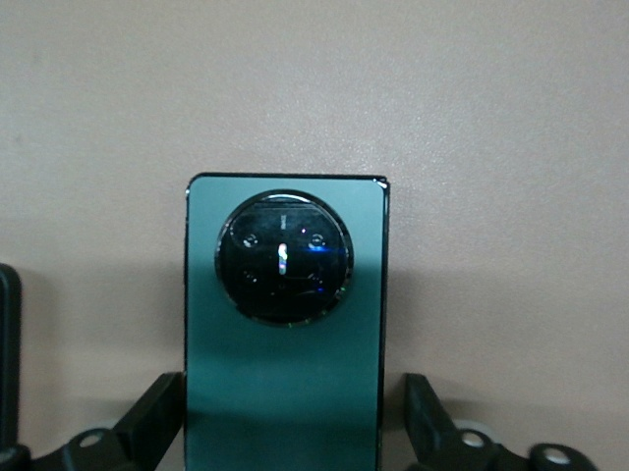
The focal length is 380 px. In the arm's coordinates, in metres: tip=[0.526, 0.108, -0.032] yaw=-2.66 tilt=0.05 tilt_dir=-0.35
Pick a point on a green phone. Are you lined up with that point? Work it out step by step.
Green phone: at (285, 392)
Spot straight below the gripper: (293, 383)
Error right in the picture ≈ 0.001 m
Error up in the picture ≈ 0.012 m (as if seen from straight overhead; perspective puts the point's pixel below the landing spot)
Picture right, in the arm's axes = (cos(yaw), sin(yaw)) = (cos(-2.66), sin(-2.66)) = (-0.886, -0.463)
Picture up, in the arm's axes = (-sin(yaw), cos(yaw)) = (0.463, -0.886)
Move = error right × picture right + error up × picture up = 0.001 × (-0.886, -0.463) + 0.012 × (0.463, -0.886) = (0.005, -0.011) m
Target = tip + move = (0.526, 0.108) + (0.005, -0.011) = (0.531, 0.097) m
Length of the move = √(0.005² + (-0.011)²) = 0.012 m
Lined up (within 0.02 m)? 0.012 < 0.02, so yes
